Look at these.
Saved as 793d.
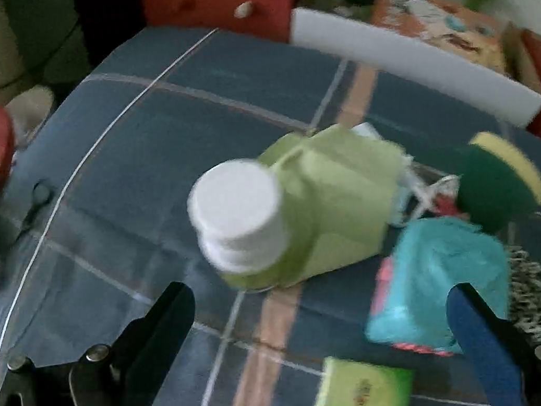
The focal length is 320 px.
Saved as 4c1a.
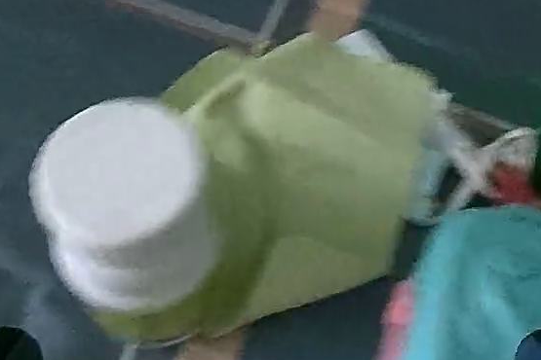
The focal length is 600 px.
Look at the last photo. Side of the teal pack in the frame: right.
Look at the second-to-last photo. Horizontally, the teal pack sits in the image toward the right.
